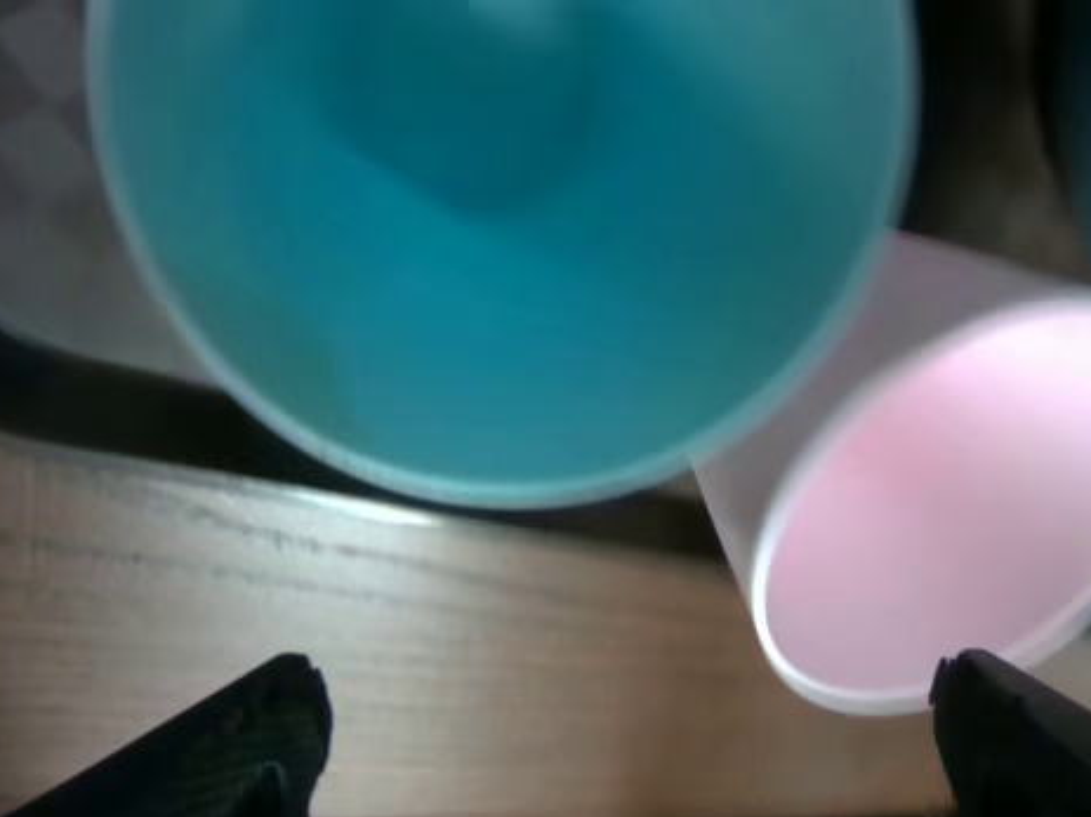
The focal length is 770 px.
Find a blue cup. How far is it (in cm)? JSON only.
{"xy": [507, 215], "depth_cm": 14.7}
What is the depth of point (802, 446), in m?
0.10
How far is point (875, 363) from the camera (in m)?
0.10
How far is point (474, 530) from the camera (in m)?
0.20
